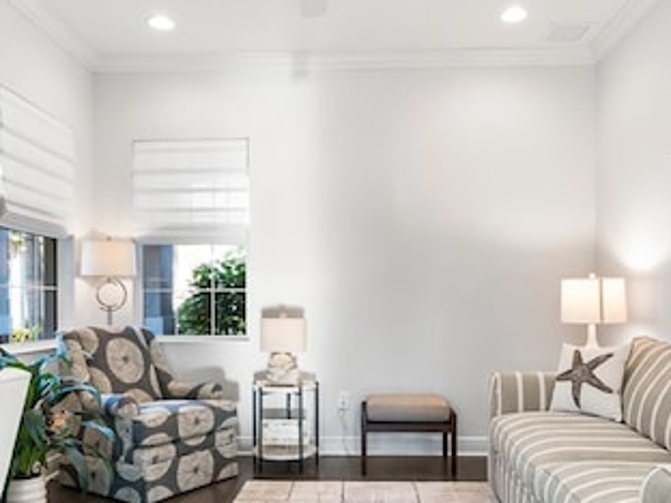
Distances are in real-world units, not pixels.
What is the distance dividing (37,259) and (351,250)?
7.09 feet

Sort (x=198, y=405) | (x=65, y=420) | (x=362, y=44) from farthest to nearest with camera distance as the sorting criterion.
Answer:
1. (x=362, y=44)
2. (x=198, y=405)
3. (x=65, y=420)

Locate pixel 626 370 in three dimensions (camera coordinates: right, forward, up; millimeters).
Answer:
(1549, 3447, -640)

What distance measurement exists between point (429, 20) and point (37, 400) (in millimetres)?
3219

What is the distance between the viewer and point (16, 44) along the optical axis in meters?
3.95

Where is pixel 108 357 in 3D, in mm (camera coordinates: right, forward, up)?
(-1439, 4139, -683)

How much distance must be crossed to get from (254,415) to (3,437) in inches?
113

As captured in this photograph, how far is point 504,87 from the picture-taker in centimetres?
493

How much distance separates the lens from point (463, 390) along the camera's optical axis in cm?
475

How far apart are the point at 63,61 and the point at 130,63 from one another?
543mm

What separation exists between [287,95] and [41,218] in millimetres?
1926

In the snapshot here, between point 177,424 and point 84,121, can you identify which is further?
point 84,121

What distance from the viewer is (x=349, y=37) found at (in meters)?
4.63

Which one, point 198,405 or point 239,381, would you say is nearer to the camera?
point 198,405

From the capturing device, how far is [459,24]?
441 cm

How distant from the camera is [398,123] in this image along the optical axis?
4.94 m

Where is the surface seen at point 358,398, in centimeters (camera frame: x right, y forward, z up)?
(17, 478, -110)

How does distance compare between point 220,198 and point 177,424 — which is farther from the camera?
point 220,198

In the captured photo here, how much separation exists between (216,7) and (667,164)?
2.79 metres

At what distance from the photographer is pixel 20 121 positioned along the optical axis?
13.0 feet

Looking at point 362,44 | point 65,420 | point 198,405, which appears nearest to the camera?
point 65,420

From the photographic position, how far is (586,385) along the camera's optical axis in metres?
3.43

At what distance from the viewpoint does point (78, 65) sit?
4.82 metres
